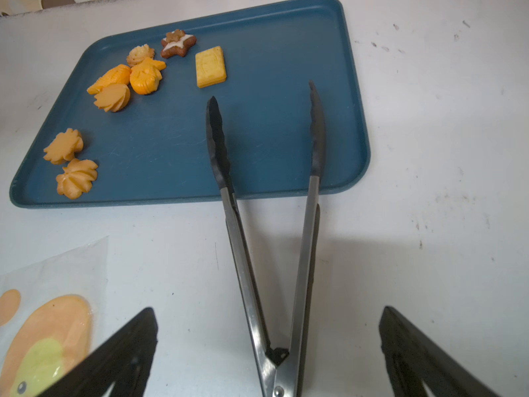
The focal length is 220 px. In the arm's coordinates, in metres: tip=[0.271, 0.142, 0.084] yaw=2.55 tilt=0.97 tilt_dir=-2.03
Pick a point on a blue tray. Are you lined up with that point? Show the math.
Blue tray: at (284, 43)
Where the gripper would land if it went straight down: (284, 322)
Offset right in the image: about 0.011 m
Offset up in the image: about 0.300 m
Image right, in the arm's axes = (cos(yaw), sin(yaw)) = (cos(2.55), sin(2.55)) = (-0.830, 0.558)
Image up, in the arm's axes = (-sin(yaw), cos(yaw)) = (-0.558, -0.830)
Move = offset right * image right + offset up * image up = 0.011 * (-0.830, 0.558) + 0.300 * (-0.558, -0.830) = (-0.177, -0.243) m
New position = tip + move = (0.271, 0.142) + (-0.177, -0.243) = (0.094, -0.101) m
Distance to move = sqrt((-0.177)^2 + (-0.243)^2) = 0.301 m
Lined up (within 0.02 m)? 0.301 >= 0.02, so no
